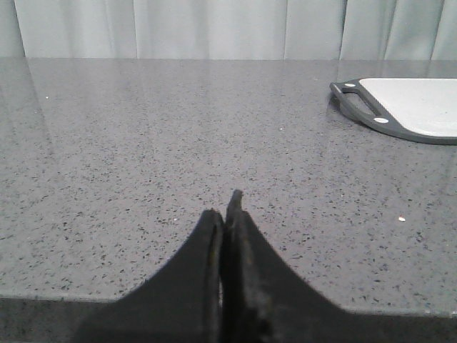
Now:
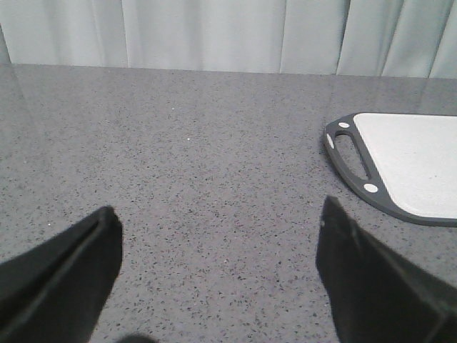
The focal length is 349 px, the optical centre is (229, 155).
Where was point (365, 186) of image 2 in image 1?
[376, 119]
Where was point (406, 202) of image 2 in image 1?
[418, 128]
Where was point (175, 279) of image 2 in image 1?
[183, 180]
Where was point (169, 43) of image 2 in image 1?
[177, 34]
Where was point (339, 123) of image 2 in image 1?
[345, 84]
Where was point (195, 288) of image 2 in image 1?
[204, 185]
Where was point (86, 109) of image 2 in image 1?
[96, 83]
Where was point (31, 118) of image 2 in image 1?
[42, 89]
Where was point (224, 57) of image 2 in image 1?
[230, 46]
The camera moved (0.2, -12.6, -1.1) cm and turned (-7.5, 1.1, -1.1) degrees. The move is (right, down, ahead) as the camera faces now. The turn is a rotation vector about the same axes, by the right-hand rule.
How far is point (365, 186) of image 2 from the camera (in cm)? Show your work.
Match in image 1: (376, 119)
Lens distortion: small
With the camera's turn undone = (376, 119) rotated by (7.5, -1.1, 1.1) degrees = (372, 75)
Parallax in y = 75 - 186 = -111 px
Pixels from centre = 75 - 155 = -80 px
Depth = (focal length · move down - pixels from centre · move ahead) / parallax = (349 · (-12.6) - (-80) · (-1.1)) / (-111) = (-4397.4 - 88) / (-111) = -4485.4 / (-111) = 40.4 cm
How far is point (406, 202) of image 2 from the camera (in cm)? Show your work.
Match in image 1: (418, 128)
Lens distortion: small
With the camera's turn undone = (418, 128) rotated by (7.5, -1.1, 1.1) degrees = (414, 85)
Parallax in y = 85 - 202 = -117 px
Pixels from centre = 85 - 155 = -70 px
Depth = (focal length · move down - pixels from centre · move ahead) / parallax = (349 · (-12.6) - (-70) · (-1.1)) / (-117) = (-4397.4 - 77) / (-117) = -4474.4 / (-117) = 38.2 cm
